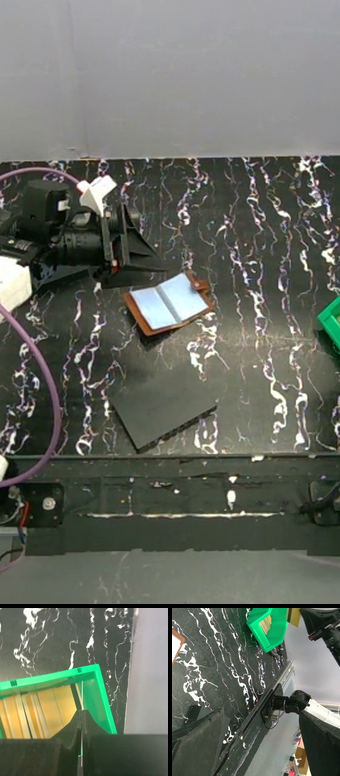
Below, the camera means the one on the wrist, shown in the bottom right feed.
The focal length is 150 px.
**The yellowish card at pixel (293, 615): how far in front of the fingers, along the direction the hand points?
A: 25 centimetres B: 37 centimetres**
B: 37 centimetres

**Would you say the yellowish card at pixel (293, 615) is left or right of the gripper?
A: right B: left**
A: right

